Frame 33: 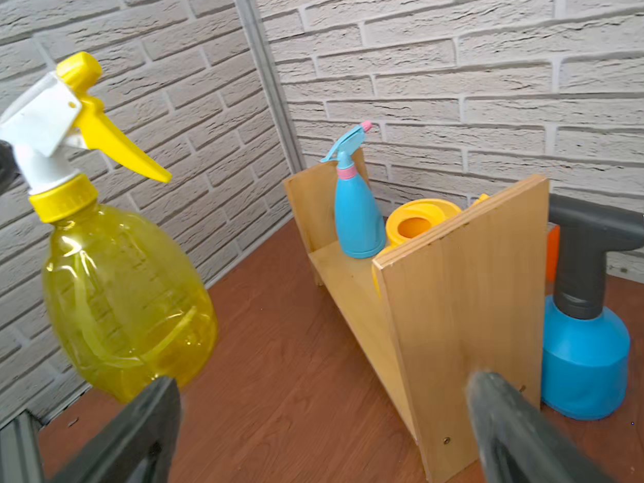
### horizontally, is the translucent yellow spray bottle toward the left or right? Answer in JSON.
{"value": "left"}

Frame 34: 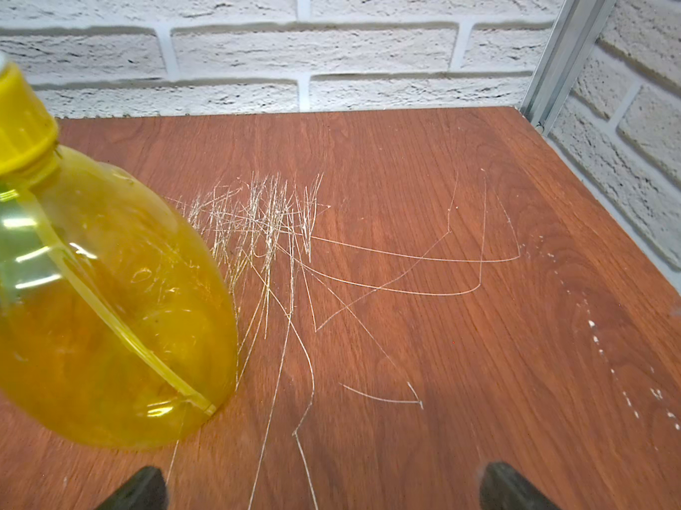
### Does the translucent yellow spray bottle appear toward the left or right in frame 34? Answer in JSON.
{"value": "left"}

